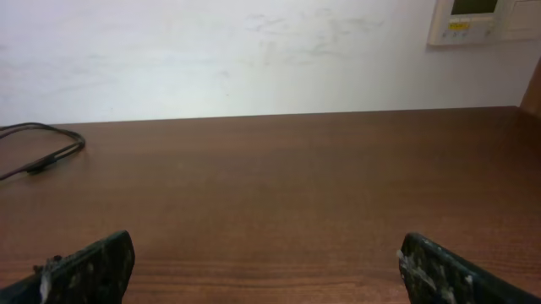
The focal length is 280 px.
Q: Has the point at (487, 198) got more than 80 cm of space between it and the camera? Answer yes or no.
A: No
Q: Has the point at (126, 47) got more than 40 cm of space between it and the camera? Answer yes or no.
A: Yes
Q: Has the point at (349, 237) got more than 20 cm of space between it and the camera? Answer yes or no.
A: Yes
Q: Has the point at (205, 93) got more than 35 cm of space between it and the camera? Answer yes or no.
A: Yes
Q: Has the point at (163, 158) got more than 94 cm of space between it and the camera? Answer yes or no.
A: No
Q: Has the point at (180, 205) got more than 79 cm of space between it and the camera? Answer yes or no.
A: No
